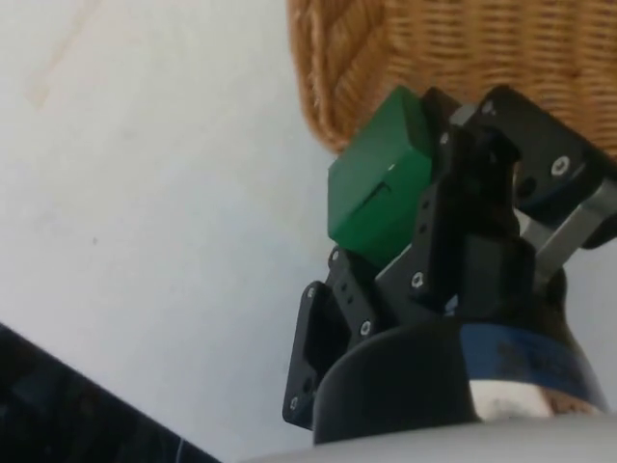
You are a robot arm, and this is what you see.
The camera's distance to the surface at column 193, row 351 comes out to 51 cm.
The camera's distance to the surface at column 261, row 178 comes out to 38 cm.
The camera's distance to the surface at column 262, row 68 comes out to 33 cm.
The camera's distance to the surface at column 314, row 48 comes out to 26 cm.
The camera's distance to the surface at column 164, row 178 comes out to 40 cm.
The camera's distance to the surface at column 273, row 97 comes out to 34 cm.
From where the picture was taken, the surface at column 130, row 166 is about 40 cm away.
